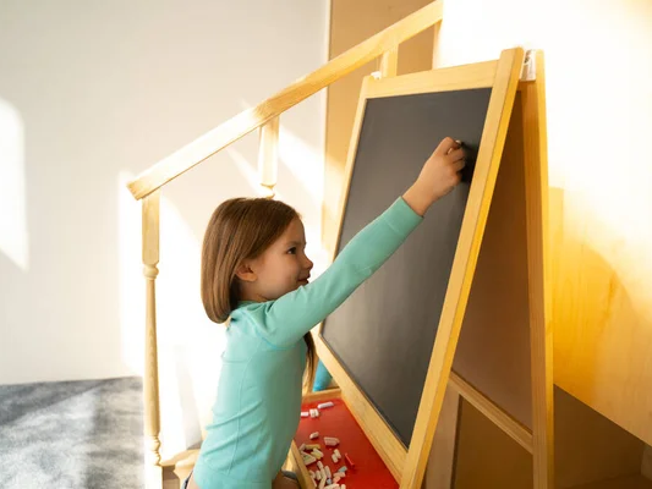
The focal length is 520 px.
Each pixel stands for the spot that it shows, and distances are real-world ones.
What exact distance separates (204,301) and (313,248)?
1.64 meters

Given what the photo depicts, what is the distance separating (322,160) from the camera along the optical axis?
266cm

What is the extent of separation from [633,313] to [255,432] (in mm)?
773

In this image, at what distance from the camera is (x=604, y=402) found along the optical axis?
0.99 m

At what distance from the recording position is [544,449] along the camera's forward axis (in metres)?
0.97

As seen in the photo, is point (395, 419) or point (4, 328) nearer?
point (395, 419)

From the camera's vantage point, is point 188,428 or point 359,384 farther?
point 188,428

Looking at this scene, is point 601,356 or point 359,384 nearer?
point 601,356

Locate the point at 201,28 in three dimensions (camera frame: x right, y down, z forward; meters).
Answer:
(-0.57, -0.99, 2.41)

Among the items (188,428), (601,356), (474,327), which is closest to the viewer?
(601,356)

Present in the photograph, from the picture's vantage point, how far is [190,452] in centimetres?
211

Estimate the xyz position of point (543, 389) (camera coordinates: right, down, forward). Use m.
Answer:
(0.40, 0.27, 0.95)

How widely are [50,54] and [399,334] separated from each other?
2.10 meters

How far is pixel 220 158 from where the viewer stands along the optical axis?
2.55m

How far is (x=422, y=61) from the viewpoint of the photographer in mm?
2564

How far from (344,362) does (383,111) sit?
636mm

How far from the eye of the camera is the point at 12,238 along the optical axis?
95.4 inches

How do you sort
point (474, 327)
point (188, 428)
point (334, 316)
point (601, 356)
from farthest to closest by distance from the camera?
point (188, 428) → point (334, 316) → point (474, 327) → point (601, 356)

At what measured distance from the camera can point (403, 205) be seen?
36.5 inches

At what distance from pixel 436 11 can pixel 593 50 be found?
0.72 m

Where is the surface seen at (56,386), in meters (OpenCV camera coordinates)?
(-1.29, 0.68, 2.52)

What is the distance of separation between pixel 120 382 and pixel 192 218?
889 mm

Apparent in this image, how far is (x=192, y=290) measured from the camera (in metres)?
2.66
